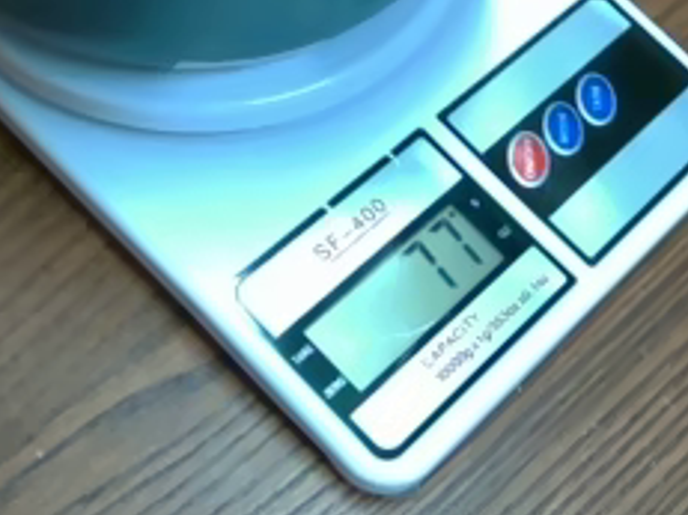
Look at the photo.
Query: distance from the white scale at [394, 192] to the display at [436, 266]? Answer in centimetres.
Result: 2 centimeters
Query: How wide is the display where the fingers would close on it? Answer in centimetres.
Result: 2 centimeters
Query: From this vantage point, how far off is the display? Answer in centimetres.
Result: 23 centimeters
